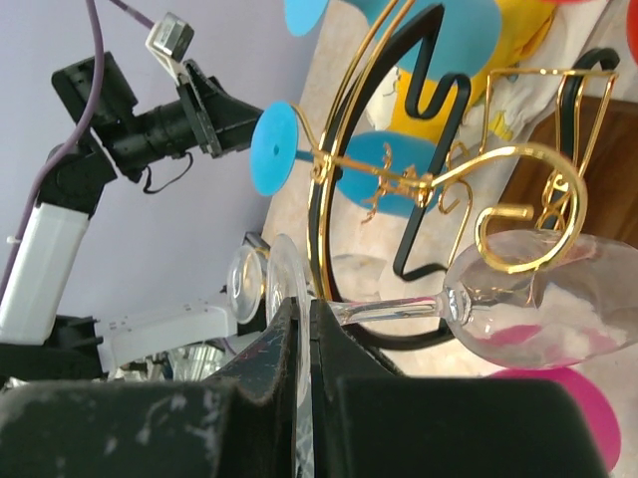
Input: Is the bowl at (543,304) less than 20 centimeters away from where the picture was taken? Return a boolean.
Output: True
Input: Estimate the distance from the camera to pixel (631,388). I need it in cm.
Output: About 32.5 centimeters.
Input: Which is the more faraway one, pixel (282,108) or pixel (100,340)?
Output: Pixel (100,340).
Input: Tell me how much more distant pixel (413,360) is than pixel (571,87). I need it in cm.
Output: About 20.5 centimeters.
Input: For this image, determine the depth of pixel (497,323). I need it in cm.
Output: About 16.9 centimeters.
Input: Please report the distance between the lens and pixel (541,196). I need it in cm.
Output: About 38.3 centimeters.
